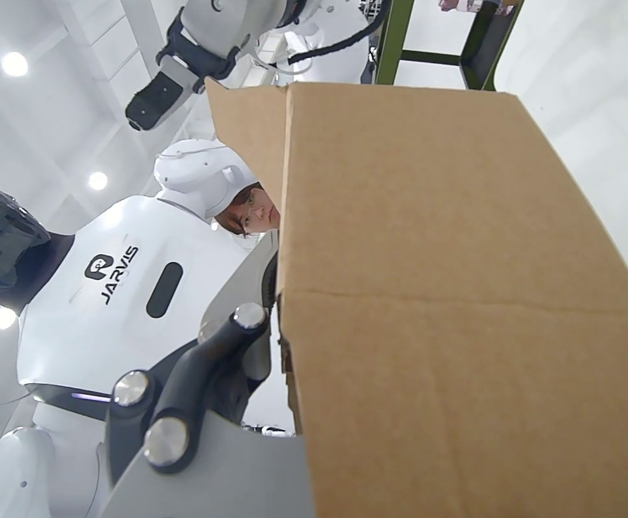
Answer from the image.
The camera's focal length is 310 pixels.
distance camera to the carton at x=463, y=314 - 6.4 cm
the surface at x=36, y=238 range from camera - 41.7 cm
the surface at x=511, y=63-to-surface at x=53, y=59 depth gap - 288.7 cm
